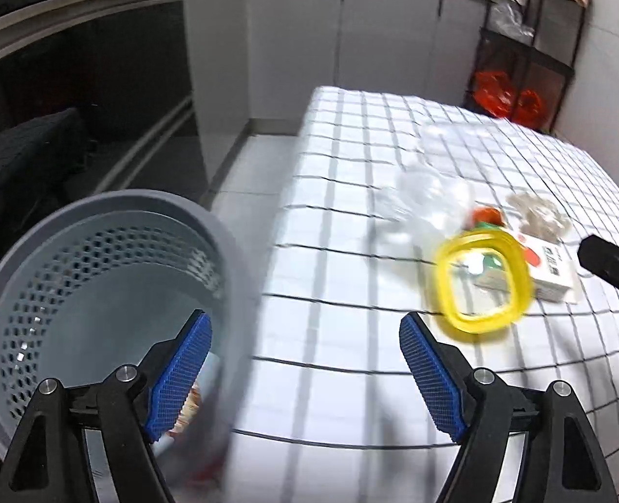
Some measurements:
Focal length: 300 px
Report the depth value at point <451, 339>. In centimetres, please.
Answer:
18.1 centimetres
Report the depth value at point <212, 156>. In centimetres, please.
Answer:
83.3 centimetres
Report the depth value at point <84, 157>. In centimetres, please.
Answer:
33.2 centimetres
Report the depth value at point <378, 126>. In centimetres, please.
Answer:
39.1 centimetres
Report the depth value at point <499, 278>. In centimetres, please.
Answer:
20.0 centimetres
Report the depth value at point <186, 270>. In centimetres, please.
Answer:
28.0 centimetres
